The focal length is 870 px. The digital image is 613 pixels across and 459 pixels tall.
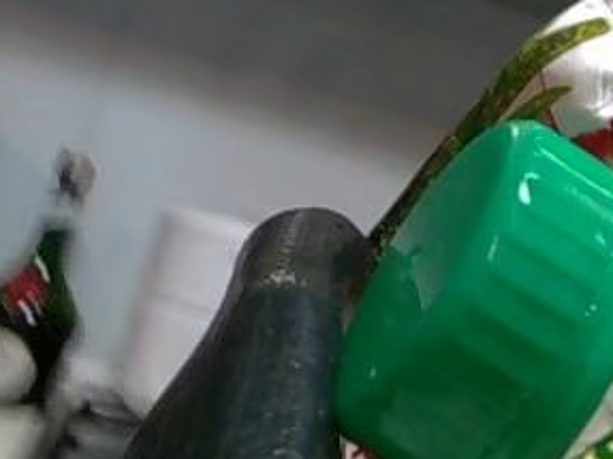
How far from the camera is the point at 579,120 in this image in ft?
0.229

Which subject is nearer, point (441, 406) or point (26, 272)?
point (441, 406)

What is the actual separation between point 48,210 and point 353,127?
319 millimetres

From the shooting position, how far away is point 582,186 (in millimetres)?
62

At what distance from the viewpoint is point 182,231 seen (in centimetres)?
69.9

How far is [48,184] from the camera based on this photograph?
86.2cm

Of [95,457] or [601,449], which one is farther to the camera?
[95,457]

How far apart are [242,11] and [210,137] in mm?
137

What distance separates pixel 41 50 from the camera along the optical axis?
0.869 metres

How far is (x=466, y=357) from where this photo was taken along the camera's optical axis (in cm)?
6.1

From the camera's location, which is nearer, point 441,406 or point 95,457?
point 441,406

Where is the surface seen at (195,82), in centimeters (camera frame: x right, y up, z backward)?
(-11.3, 15.1, -88.6)

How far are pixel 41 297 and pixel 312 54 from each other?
36.7cm

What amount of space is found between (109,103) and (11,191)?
0.127 meters

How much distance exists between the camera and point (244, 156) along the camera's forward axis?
0.891m

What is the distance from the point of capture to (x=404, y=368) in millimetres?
63

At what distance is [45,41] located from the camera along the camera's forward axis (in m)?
0.870

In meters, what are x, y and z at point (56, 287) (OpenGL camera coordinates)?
(-0.219, -0.050, -0.780)

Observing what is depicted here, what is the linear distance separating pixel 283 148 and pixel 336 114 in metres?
0.068

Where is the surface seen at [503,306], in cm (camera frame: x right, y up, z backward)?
(1.4, -0.5, -6.0)
